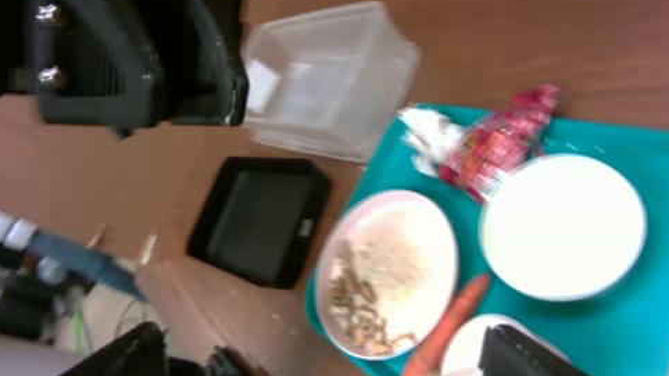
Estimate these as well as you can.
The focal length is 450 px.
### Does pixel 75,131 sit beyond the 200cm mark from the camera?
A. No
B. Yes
A.

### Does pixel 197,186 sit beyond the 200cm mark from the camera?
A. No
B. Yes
A.

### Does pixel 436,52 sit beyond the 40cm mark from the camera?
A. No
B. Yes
B.

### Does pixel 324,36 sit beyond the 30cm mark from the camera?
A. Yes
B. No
A.

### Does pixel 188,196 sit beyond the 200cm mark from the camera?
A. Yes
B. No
B.

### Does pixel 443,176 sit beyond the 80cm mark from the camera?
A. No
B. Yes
A.

